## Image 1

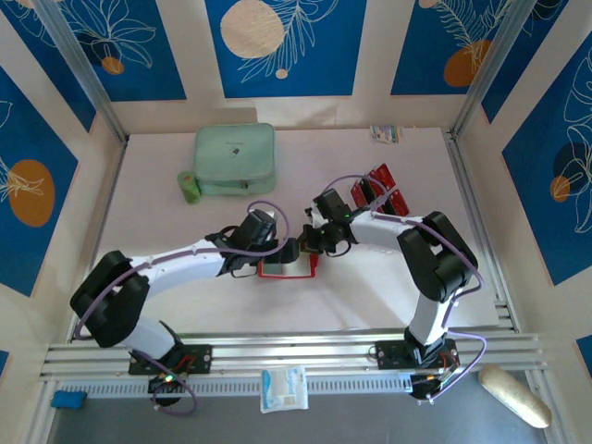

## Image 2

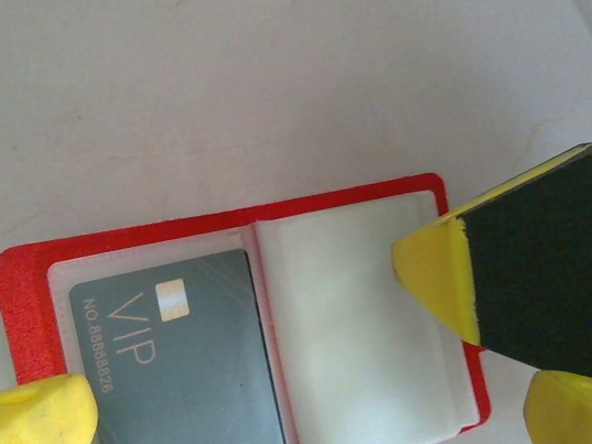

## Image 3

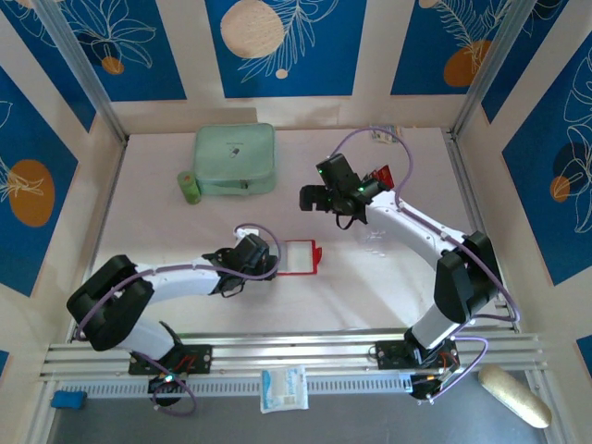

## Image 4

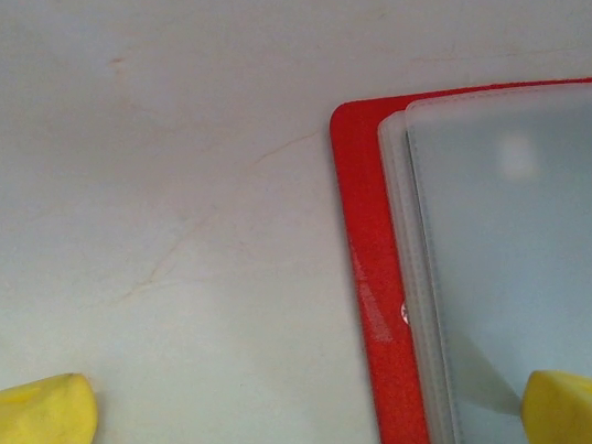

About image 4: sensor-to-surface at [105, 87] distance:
0.112 meters
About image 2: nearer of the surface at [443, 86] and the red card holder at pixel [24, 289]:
the red card holder at pixel [24, 289]
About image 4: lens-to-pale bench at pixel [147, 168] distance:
0.109 meters
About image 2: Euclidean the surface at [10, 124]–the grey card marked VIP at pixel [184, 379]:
0.092 meters
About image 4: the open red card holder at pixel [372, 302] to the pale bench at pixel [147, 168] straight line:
0.065 meters
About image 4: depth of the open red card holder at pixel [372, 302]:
0.105 meters
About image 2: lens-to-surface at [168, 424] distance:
0.125 meters
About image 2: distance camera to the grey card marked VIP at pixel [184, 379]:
0.128 meters
